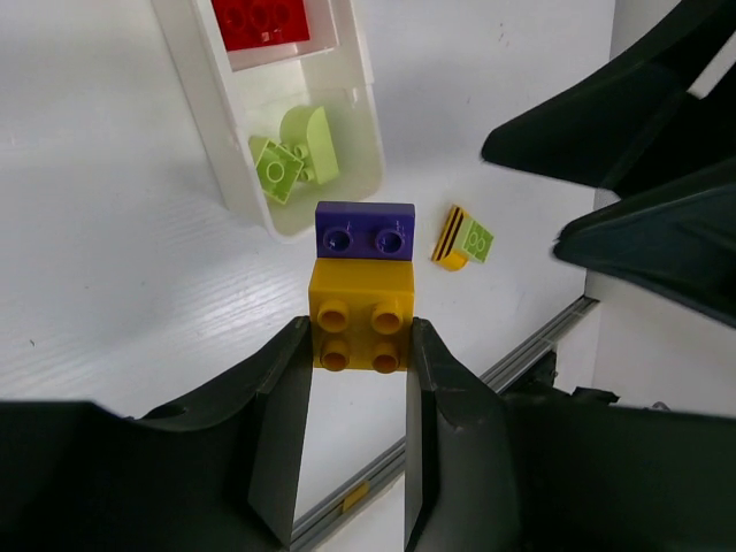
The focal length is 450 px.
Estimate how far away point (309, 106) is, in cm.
30.6
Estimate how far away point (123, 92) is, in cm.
24.0
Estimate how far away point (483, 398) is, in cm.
8.2
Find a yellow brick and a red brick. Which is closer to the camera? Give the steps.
Yellow brick: at (362, 311), depth ≈ 13.5 cm
Red brick: at (259, 20), depth ≈ 25.8 cm
Depths: 13.5 < 25.8
Closer to the camera: yellow brick
